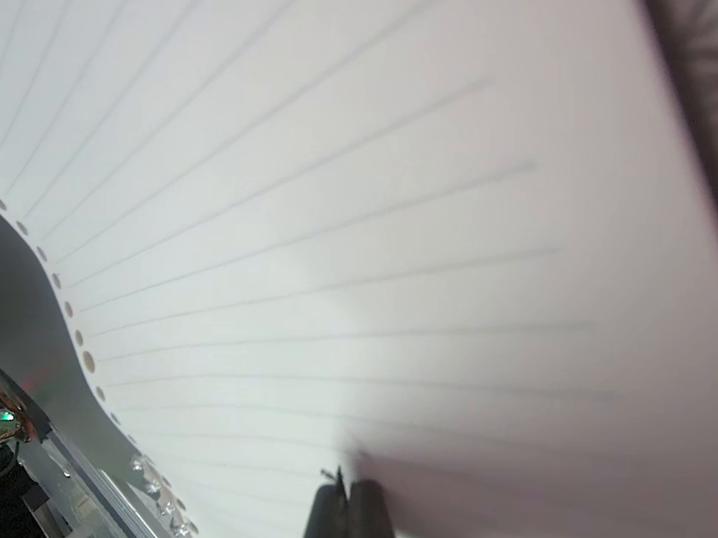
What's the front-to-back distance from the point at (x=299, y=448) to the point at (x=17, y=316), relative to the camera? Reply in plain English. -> From the camera, the point at (x=17, y=316) is more distant than the point at (x=299, y=448) by 0.07 m.
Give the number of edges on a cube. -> 12 edges
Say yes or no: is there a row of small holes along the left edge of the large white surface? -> Yes
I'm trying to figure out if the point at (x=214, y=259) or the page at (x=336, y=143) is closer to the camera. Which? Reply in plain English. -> Weighing the point at (x=214, y=259) against the page at (x=336, y=143) for camera distance, the nearer is the page at (x=336, y=143).
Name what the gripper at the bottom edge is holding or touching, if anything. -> A small dark object at its tips
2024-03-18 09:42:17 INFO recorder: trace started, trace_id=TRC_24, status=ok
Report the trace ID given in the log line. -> The trace ID in the log line is TRC_24.
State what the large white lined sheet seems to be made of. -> Paper
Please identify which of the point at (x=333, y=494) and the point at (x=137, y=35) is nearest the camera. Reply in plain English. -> Of the two, the point at (x=333, y=494) and the point at (x=137, y=35), the one nearest the camera is the point at (x=137, y=35).
